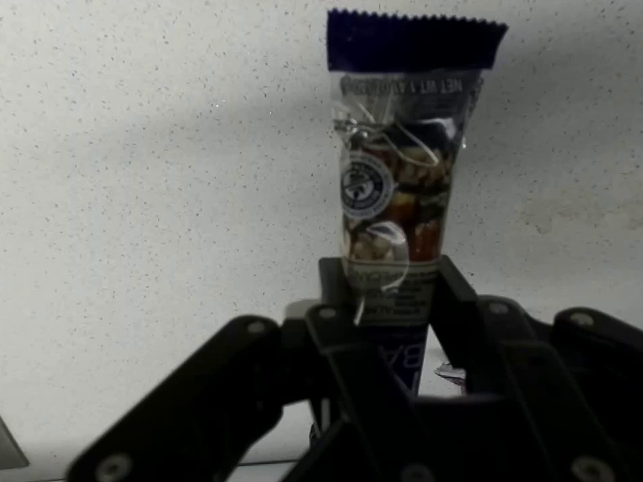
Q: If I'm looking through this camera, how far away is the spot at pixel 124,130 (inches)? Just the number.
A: 16.9
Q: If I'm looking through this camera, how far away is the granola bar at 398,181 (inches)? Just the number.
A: 5.2
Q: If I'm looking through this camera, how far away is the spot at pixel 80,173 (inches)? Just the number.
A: 17.7
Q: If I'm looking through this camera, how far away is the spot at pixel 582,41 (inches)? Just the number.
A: 15.8
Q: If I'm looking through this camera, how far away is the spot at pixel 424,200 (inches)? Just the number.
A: 5.3
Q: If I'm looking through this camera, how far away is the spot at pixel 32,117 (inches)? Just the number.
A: 16.6
